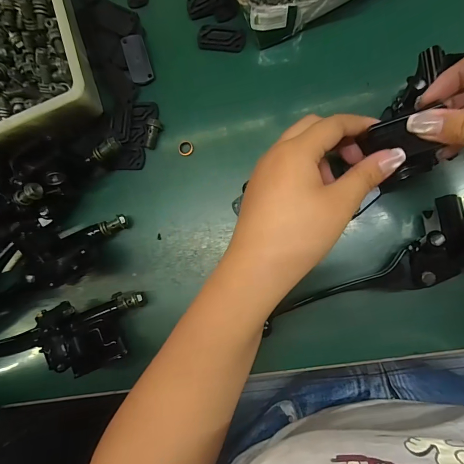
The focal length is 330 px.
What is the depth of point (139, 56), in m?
0.348
